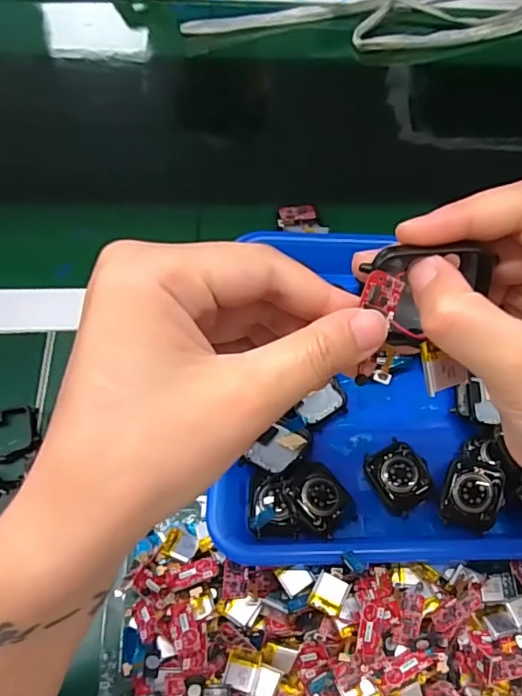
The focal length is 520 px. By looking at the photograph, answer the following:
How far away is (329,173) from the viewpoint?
114.2 cm

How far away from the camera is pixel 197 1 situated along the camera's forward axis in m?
0.683

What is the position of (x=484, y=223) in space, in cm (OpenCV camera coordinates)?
(7.3, -3.9, 16.8)

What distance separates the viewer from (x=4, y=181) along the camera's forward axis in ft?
5.283

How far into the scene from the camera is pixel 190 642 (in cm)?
26.4

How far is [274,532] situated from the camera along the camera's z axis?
0.306 metres

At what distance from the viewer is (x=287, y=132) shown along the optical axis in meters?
1.157

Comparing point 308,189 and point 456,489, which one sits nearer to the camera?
point 456,489

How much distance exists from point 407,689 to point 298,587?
8.2 centimetres

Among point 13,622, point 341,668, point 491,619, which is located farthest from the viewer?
point 491,619

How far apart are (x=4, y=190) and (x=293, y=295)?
162.4cm

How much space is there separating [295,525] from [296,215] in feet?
0.891

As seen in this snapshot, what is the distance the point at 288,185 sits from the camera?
3.977 feet

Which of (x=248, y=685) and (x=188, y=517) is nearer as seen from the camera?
(x=248, y=685)

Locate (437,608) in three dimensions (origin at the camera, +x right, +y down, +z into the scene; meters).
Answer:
(0.100, 0.148, 0.260)

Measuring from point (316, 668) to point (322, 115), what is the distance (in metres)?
1.078

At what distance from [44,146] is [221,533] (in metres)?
1.540

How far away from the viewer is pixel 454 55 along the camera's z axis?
2.033 feet

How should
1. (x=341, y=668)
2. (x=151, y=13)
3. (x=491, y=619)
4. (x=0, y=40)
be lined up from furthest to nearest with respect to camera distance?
(x=0, y=40)
(x=151, y=13)
(x=491, y=619)
(x=341, y=668)

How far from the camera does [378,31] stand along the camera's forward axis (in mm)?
651

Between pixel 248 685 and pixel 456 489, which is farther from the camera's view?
pixel 456 489

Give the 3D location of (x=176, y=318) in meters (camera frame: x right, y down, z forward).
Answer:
(-0.022, -0.006, 0.151)

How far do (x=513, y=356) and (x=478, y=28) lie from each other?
0.606m
